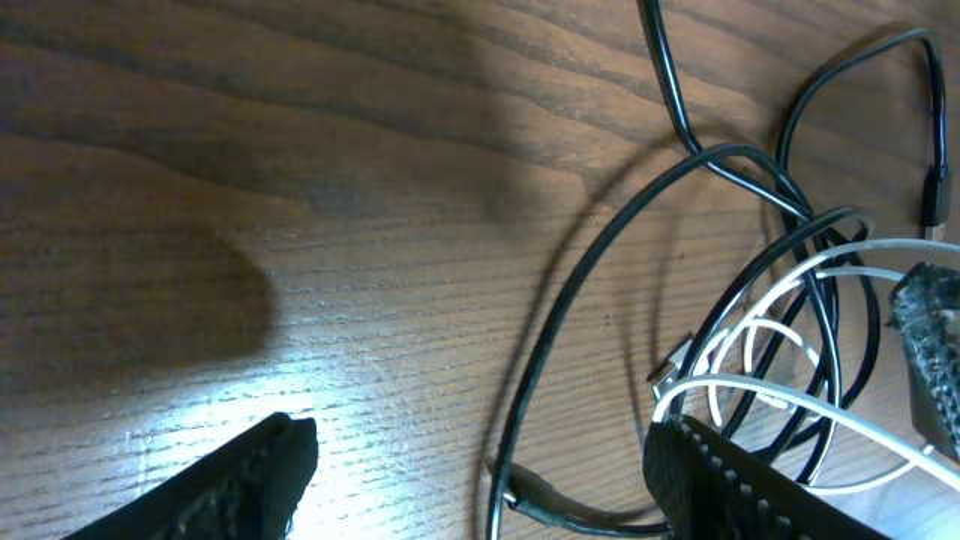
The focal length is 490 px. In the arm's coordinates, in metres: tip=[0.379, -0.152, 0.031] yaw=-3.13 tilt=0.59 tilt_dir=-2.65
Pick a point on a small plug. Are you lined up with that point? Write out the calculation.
Small plug: pixel (938, 177)
Where the gripper would land: (402, 372)
Offset right in the picture ≈ 0.305 m
Offset up in the picture ≈ 0.052 m
Picture right, in the arm's axes = (cos(yaw), sin(yaw)) = (cos(-3.13), sin(-3.13)) = (-1.000, -0.012)
Picture up, in the arm's axes = (-sin(yaw), cos(yaw)) = (0.012, -1.000)
Move = offset right × picture right + offset up × picture up = 0.305 × (-1.000, -0.012) + 0.052 × (0.012, -1.000) = (-0.304, -0.056) m
Goal = tip + move = (0.379, -0.152) + (-0.304, -0.056) = (0.075, -0.208) m
Length of the move = √((-0.304)² + (-0.056)²) = 0.309 m
Lined up (within 0.02 m)? 0.309 ≥ 0.02, so no
